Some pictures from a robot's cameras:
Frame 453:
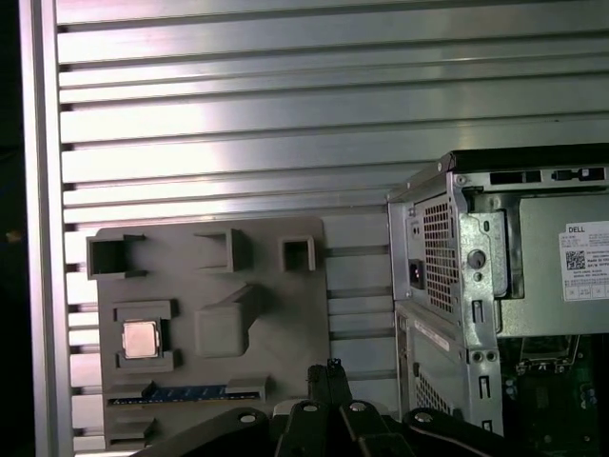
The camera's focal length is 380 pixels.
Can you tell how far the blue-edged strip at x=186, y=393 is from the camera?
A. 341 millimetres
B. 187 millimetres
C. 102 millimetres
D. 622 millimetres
A

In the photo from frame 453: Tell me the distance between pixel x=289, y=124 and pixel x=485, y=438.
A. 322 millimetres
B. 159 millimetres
A

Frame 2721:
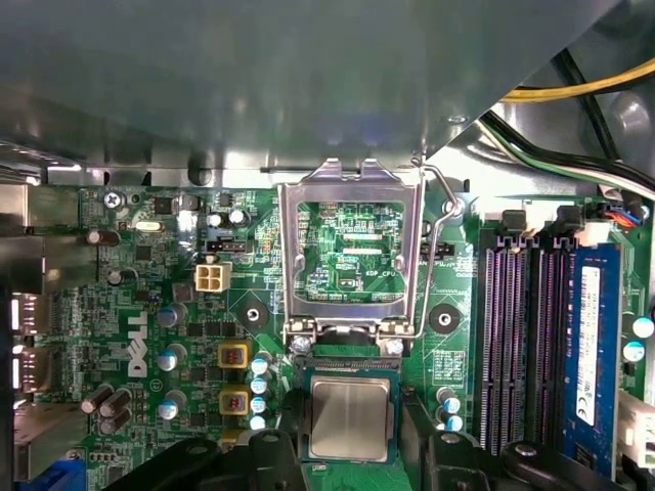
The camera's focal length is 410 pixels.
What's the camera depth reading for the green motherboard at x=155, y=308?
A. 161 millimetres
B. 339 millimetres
A

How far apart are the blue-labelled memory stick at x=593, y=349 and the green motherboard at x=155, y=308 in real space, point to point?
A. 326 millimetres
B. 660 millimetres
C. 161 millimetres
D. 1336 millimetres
C

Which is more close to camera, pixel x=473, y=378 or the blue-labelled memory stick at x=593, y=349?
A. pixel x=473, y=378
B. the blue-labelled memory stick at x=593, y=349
B

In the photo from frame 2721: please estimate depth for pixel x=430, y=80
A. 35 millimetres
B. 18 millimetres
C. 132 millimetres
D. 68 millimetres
D

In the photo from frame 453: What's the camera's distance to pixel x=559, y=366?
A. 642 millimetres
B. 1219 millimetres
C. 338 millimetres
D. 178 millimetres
C

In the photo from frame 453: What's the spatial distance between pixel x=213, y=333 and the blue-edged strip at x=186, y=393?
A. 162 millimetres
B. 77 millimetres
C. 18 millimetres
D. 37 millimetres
A

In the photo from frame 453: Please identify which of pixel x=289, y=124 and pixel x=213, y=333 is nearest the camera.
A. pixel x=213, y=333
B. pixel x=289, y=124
A

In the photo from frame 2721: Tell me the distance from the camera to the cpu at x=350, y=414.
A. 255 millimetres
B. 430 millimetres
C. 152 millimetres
C

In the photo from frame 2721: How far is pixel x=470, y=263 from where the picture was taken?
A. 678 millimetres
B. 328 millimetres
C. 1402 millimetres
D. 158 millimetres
D

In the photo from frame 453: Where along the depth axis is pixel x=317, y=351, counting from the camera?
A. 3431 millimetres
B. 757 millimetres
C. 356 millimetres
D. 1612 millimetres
C

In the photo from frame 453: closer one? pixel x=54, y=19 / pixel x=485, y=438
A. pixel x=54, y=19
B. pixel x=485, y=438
B

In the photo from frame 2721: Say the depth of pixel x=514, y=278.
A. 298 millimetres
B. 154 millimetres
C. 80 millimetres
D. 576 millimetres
B

